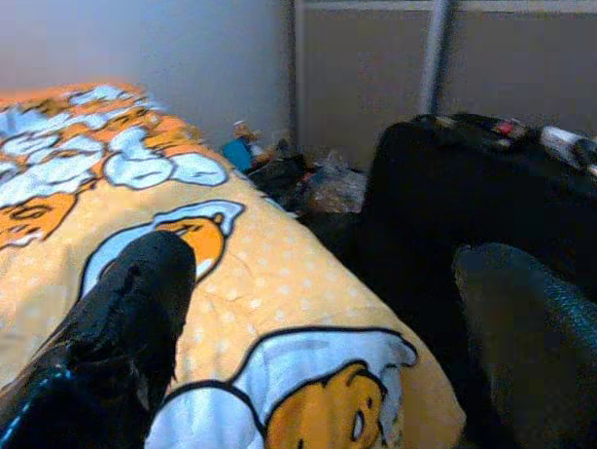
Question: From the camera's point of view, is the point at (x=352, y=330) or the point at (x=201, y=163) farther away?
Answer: the point at (x=201, y=163)

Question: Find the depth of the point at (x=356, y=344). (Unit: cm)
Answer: 38.1 centimetres

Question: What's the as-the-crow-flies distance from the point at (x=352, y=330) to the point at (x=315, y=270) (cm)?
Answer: 7.4 centimetres

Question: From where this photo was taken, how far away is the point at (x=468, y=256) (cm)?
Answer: 9.9 centimetres

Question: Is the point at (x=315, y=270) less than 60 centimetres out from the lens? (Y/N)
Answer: Y

